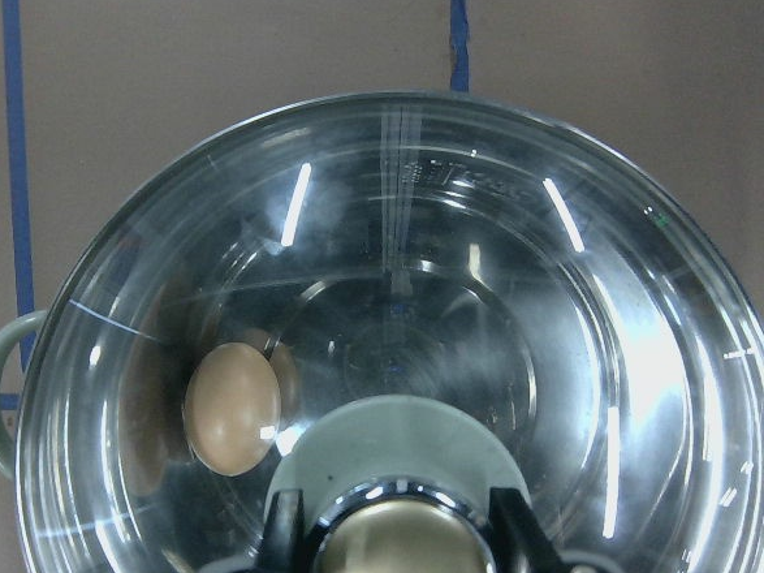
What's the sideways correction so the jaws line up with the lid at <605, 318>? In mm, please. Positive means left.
-96
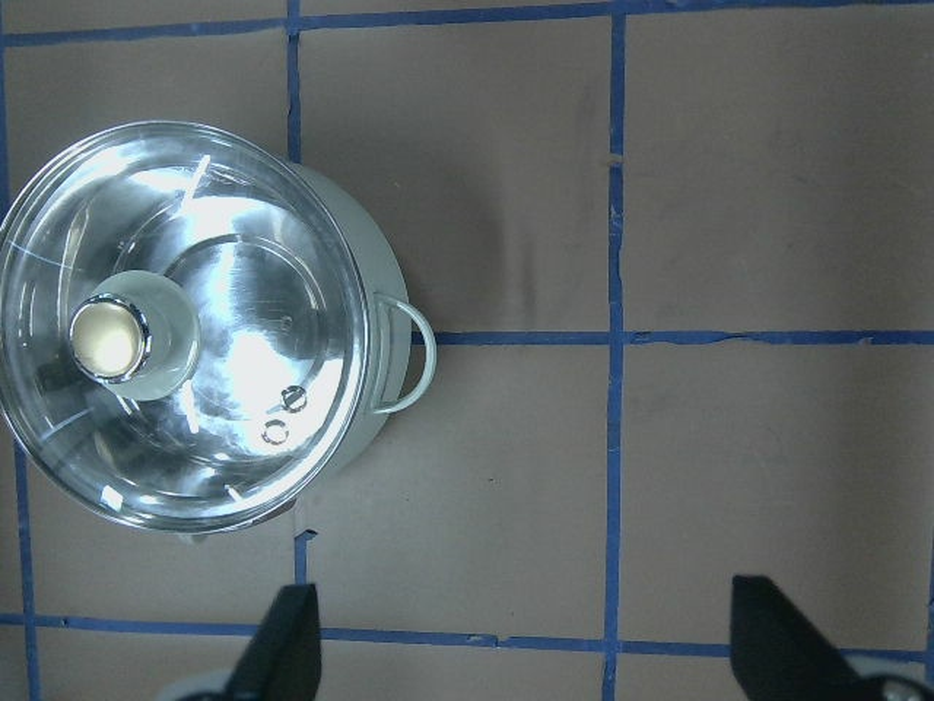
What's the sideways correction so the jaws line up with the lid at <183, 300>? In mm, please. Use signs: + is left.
+170
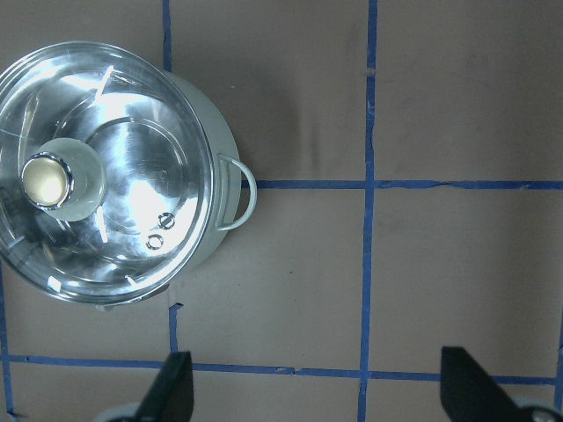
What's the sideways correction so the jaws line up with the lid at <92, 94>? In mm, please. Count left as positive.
+218
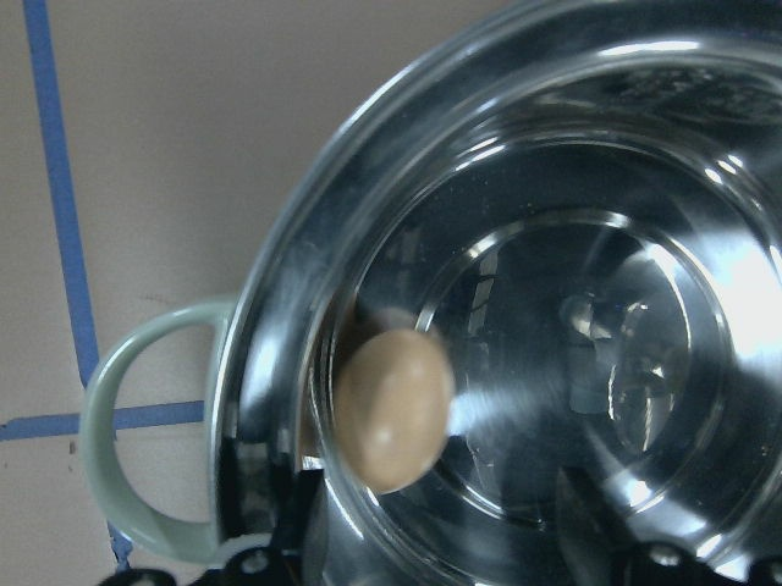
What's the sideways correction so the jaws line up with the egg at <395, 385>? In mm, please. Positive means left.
+12
